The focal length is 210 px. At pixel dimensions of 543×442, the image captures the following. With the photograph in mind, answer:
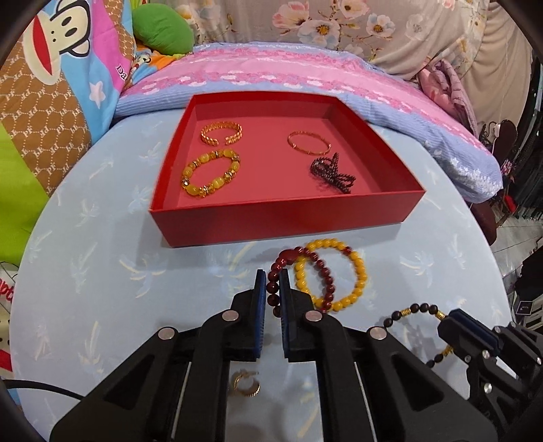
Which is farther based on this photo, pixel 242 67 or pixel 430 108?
pixel 430 108

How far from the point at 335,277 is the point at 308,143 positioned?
192 millimetres

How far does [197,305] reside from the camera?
0.139 meters

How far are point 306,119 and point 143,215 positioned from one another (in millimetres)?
290

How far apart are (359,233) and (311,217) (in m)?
0.063

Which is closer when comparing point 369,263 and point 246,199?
point 369,263

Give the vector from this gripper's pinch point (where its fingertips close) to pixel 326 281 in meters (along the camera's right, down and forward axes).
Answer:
(0.044, 0.013, 0.027)

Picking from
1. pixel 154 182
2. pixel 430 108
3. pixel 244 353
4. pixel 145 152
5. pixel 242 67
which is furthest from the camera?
pixel 430 108

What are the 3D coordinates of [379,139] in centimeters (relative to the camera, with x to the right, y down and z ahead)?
(13.3, -10.0, 22.0)

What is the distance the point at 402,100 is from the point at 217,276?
682mm

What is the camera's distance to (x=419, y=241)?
0.619 feet

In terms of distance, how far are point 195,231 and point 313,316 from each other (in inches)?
4.34

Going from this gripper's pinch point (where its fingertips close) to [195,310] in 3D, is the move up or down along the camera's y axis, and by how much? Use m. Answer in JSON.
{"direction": "down", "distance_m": 0.032}

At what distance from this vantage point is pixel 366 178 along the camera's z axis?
23.9 centimetres

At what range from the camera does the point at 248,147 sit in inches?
10.19

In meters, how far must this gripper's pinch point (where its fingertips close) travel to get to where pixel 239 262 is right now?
0.042

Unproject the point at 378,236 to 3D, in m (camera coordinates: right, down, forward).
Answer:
(0.107, 0.015, 0.189)

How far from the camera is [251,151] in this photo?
253mm

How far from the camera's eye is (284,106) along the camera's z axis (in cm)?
30.7

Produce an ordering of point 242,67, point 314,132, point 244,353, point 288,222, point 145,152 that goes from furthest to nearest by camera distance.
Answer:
point 242,67
point 314,132
point 145,152
point 288,222
point 244,353

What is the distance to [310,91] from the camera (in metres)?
0.347

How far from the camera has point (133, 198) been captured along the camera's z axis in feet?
0.641

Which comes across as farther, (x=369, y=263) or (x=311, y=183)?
(x=311, y=183)

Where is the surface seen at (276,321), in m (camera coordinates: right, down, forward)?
(0.003, 0.073, 0.138)

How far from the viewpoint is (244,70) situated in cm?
42.1

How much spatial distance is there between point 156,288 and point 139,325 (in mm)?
35

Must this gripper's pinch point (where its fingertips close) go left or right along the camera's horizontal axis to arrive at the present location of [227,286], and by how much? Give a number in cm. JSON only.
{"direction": "left", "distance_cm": 3.3}
